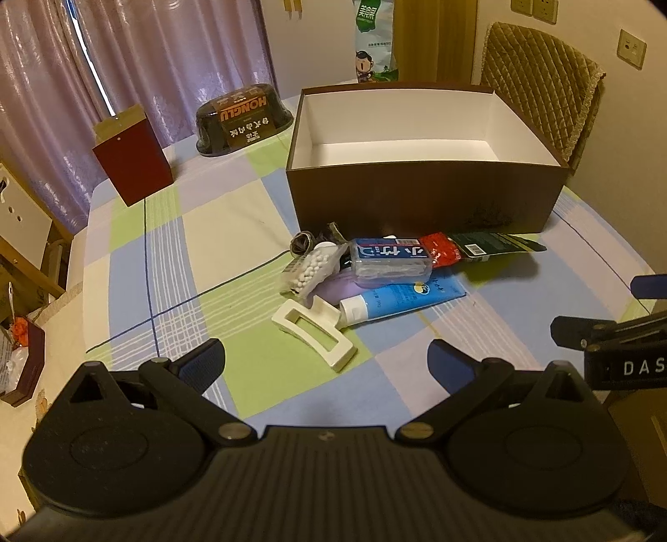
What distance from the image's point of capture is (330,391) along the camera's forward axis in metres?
0.29

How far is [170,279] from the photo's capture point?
1.292 feet

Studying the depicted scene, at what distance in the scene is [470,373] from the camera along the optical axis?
0.310 ft

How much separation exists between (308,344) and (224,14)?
1.50 meters

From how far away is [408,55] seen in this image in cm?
76.7

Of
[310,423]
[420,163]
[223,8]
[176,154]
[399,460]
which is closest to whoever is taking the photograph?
[399,460]

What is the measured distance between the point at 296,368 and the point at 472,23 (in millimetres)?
1182

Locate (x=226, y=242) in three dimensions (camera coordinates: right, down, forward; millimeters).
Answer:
(-140, -33, 422)

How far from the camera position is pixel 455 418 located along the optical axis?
63mm

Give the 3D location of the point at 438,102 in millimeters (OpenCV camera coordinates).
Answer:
(194, -284, 460)

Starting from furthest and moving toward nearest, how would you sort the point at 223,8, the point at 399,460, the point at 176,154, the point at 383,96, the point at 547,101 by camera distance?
the point at 223,8 → the point at 547,101 → the point at 176,154 → the point at 383,96 → the point at 399,460

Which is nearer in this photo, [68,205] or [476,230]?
[476,230]

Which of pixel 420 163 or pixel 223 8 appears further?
pixel 223 8

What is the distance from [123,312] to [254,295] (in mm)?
202

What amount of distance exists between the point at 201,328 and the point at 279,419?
145 millimetres

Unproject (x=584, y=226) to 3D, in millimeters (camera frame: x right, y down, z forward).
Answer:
(409, -63, 364)

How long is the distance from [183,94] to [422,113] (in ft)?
4.28

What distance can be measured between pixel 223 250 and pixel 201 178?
0.656ft

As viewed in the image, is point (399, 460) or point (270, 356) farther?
point (270, 356)

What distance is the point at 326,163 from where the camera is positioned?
0.51 m

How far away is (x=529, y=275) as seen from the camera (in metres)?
0.33

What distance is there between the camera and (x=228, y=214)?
45.7 cm

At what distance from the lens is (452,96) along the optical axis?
44.7 cm
